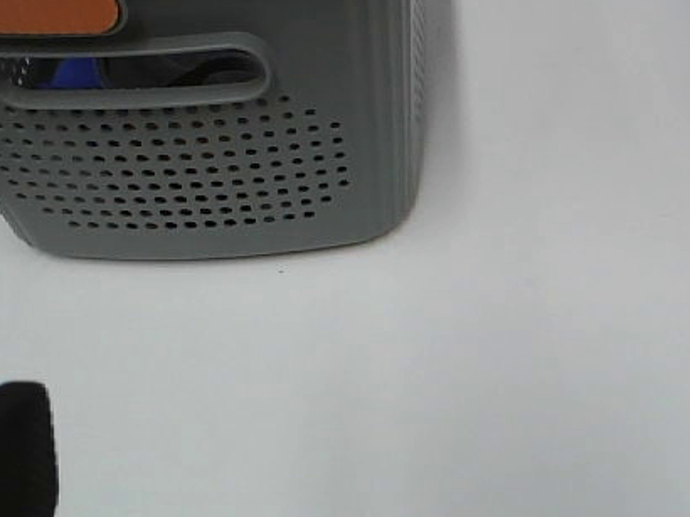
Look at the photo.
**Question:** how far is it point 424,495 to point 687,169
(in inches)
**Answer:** 9.7

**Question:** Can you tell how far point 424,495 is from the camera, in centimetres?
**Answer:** 37.8

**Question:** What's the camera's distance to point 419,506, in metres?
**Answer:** 0.376

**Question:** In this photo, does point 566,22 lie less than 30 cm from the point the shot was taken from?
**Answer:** No.

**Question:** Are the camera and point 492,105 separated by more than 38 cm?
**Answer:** Yes.

